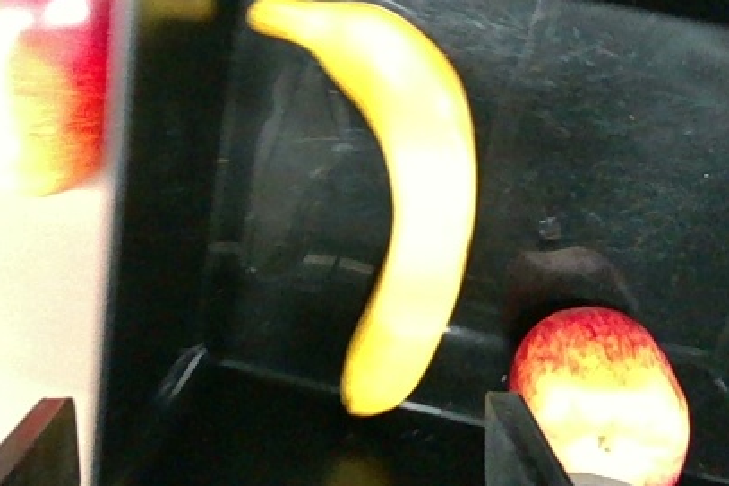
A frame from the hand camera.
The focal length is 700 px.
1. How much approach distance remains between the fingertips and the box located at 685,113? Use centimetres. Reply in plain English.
For the fingertips to be even with the box located at 685,113, the arm must advance 13 centimetres.
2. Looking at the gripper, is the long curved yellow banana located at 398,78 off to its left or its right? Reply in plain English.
With the gripper as reference, the long curved yellow banana located at 398,78 sits to the right.
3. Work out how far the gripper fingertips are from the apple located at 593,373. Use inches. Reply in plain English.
The straight-line distance between the gripper tips and the apple located at 593,373 is 6 inches.
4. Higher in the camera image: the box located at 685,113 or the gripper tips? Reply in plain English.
In the camera image, the box located at 685,113 appears higher than the gripper tips.
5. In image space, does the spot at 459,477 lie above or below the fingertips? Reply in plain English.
In the image, the spot at 459,477 is below the fingertips.
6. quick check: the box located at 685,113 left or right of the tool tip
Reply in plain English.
Compared with the jaws, the box located at 685,113 is off to the right.
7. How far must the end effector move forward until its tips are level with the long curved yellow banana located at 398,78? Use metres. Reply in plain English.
The approach depth from the fingertips to the long curved yellow banana located at 398,78 is about 0.10 metres.
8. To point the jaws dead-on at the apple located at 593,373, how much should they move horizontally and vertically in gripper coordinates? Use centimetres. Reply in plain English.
To center the apple located at 593,373 on the tool axis, the gripper moves 11 centimetres right and 3 centimetres down.
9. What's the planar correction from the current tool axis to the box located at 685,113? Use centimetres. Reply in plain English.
Aligning the claw with the box located at 685,113 in the end effector's frame takes 16 centimetres right and 7 centimetres up.
